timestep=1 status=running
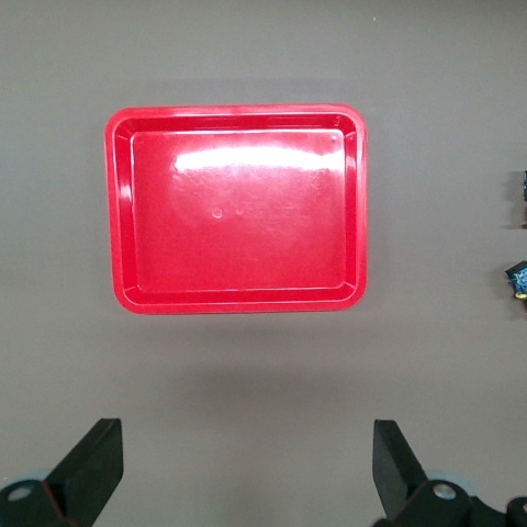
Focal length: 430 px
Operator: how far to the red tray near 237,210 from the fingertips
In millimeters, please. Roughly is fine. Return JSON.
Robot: {"answer_mm": 446}
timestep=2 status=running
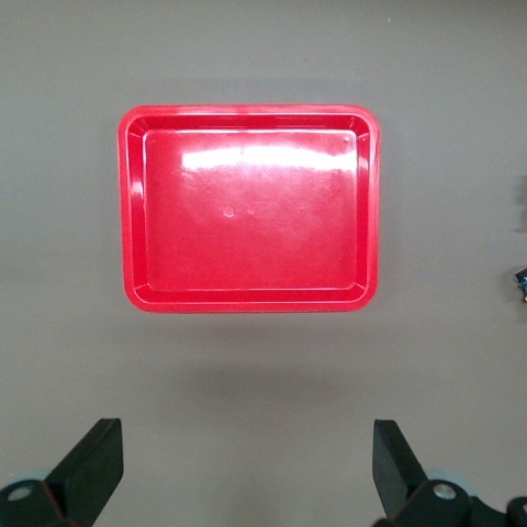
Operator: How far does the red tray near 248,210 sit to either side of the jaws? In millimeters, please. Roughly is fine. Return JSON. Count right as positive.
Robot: {"right_mm": -28}
